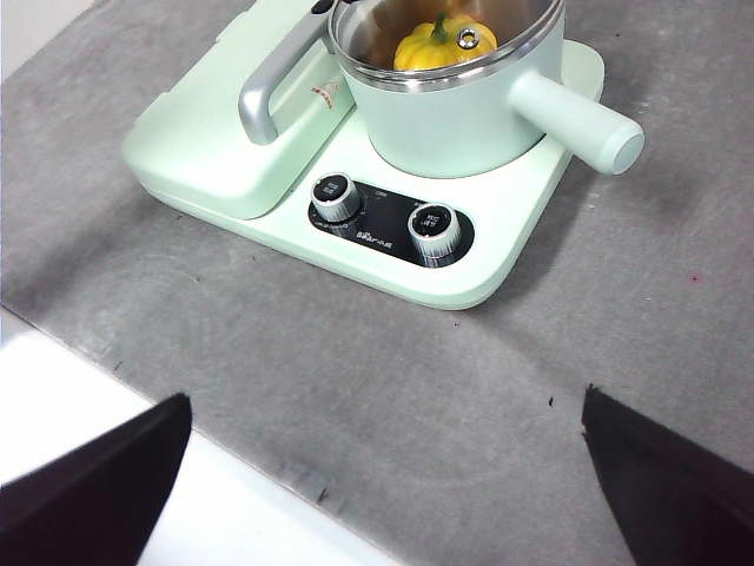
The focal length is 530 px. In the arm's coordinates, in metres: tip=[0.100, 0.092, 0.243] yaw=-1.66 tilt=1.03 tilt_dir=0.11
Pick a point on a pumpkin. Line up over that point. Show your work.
Pumpkin: pixel (445, 44)
Going straight down, the gripper lands at: (510, 563)
Offset right in the picture ≈ 0.011 m (measured in the arm's xy plane; from this camera angle, the point appears left of the landing spot)
Offset up in the picture ≈ 0.321 m
Picture right, in the arm's axes = (cos(yaw), sin(yaw)) = (cos(-1.66), sin(-1.66)) = (-0.089, -0.996)
Picture up, in the arm's axes = (-sin(yaw), cos(yaw)) = (0.996, -0.089)
Move = offset right × picture right + offset up × picture up = 0.011 × (-0.089, -0.996) + 0.321 × (0.996, -0.089) = (0.319, -0.040) m
New position = tip + move = (0.100, 0.092) + (0.319, -0.040) = (0.419, 0.052) m
Distance to move = √(0.319² + (-0.040)²) = 0.321 m
Lined up to begin with (within 0.02 m)? 0.321 ≥ 0.02, so no
